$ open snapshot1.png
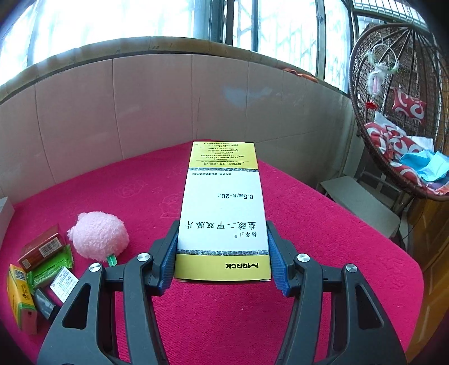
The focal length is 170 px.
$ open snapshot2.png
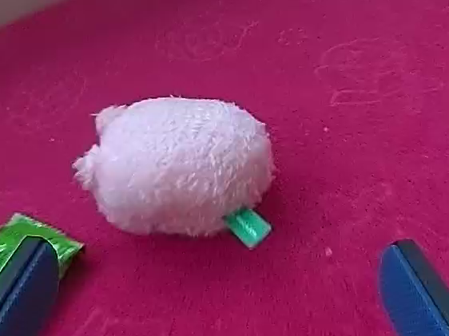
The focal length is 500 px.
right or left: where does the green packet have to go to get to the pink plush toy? right
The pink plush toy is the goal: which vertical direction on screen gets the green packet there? up
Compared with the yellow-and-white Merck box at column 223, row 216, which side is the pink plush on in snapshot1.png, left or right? left
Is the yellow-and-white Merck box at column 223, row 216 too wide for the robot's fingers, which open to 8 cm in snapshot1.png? nope
